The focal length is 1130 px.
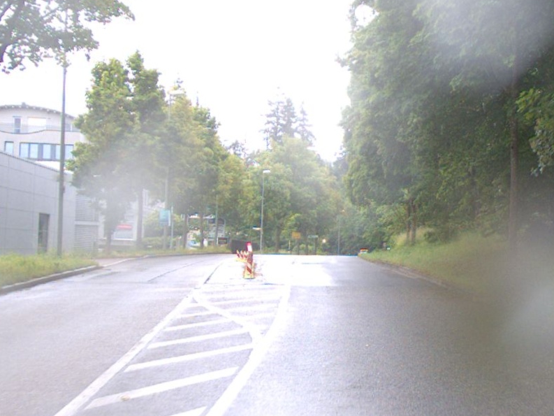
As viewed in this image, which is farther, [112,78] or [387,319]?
[112,78]

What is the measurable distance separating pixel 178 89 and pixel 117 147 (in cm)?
1391

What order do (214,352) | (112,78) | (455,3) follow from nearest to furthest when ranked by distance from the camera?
(214,352) → (455,3) → (112,78)

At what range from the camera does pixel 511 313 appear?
58.5 feet

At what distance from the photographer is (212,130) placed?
7615 centimetres

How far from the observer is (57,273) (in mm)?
27777

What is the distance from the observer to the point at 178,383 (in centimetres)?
1000

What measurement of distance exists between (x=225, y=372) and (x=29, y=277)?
15.5 m

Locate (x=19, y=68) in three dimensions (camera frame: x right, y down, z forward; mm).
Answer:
(-6099, -3192, 27998)

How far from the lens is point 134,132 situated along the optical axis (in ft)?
164

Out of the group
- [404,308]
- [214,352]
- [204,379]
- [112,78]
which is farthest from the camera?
[112,78]

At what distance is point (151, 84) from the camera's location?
192 feet

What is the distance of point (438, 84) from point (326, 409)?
1971cm

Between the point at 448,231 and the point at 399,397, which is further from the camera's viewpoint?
the point at 448,231

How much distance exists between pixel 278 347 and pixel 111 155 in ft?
125

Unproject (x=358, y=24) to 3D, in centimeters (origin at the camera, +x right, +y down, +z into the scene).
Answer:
(286, -616, 3974)

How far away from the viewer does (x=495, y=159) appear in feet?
110

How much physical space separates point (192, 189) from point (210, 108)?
5.38 metres

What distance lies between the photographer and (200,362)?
11.5 meters

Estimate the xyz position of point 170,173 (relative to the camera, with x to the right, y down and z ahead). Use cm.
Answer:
(-616, -193, 6748)

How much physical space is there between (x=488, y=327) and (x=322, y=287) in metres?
9.67

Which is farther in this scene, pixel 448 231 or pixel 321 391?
pixel 448 231

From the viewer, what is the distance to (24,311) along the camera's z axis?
17648mm
